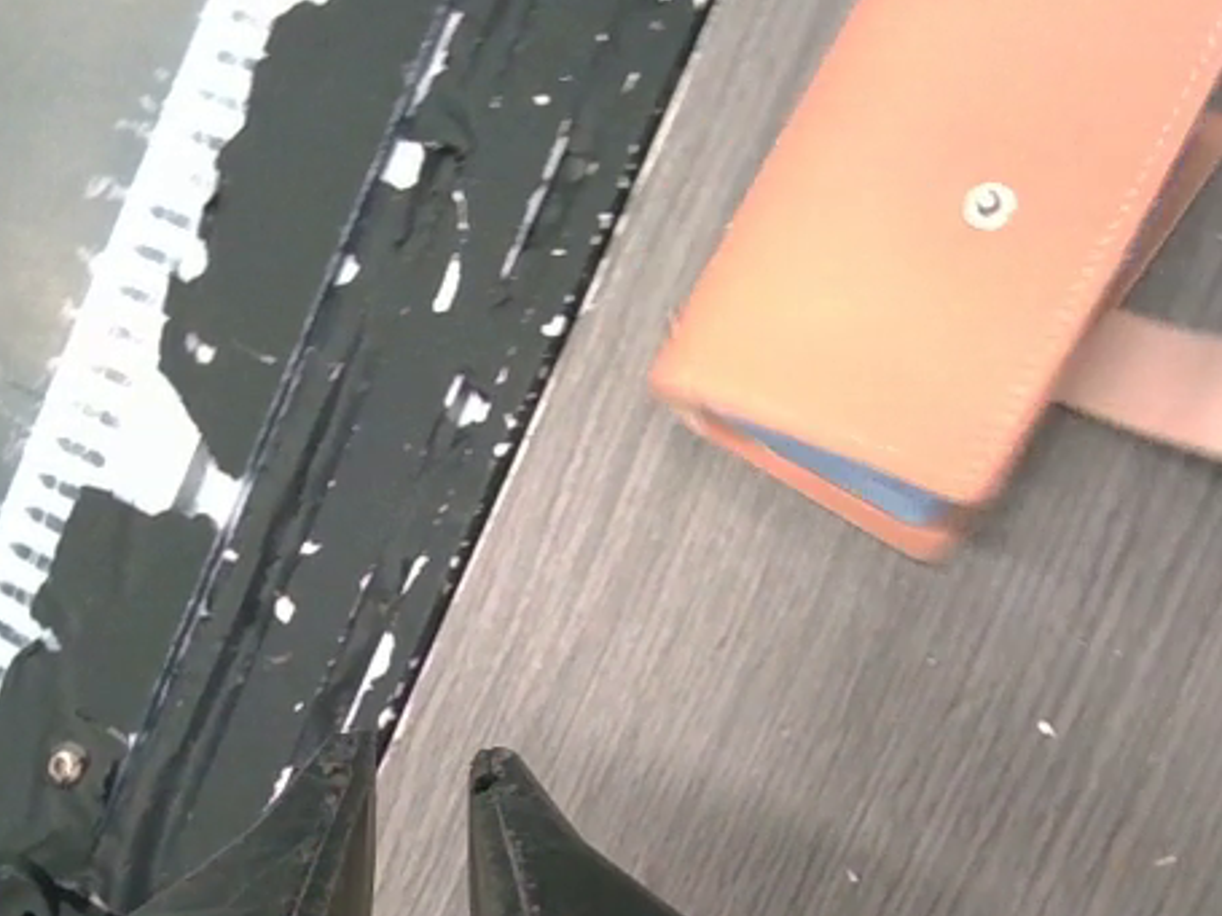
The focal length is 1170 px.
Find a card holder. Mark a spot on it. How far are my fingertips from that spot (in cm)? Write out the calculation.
Where the fingertips would meet: pixel (415, 774), depth: about 14.9 cm
Card holder: pixel (1003, 141), depth: about 20.4 cm
Forward = object depth - fingertip depth = 20.4 - 14.9 = 5.5 cm
Right of the fingertips: about 10.3 cm
Down from the fingertips: about -10.5 cm
Total distance = sqrt(forward^2 + right^2 + down^2) = sqrt(5.5^2 + 10.3^2 + (-10.5)^2) = 15.7 cm
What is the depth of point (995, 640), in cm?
24.0
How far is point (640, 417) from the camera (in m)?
0.265
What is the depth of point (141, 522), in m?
0.302
